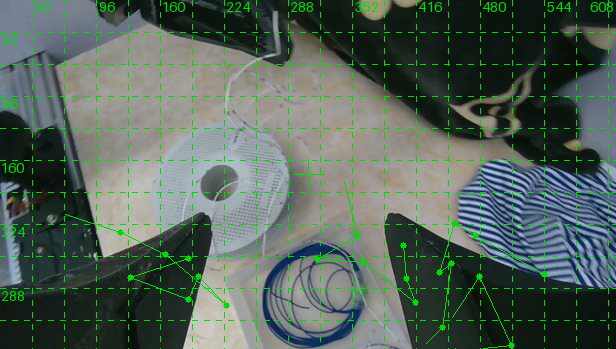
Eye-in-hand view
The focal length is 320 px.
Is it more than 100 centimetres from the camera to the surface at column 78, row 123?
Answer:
No
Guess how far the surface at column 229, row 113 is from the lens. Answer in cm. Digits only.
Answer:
56.3
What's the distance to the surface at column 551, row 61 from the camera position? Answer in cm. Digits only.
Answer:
41.2
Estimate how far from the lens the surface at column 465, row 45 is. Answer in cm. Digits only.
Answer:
37.4
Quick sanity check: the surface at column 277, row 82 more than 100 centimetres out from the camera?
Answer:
No
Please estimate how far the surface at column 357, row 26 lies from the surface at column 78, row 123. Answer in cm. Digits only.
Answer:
53.9
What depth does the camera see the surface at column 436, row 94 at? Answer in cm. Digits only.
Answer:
43.7
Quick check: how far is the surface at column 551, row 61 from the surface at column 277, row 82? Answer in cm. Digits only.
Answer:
41.6
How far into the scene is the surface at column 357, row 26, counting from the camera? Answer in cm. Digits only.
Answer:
45.2
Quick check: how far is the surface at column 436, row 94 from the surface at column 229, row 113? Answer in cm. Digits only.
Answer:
34.5
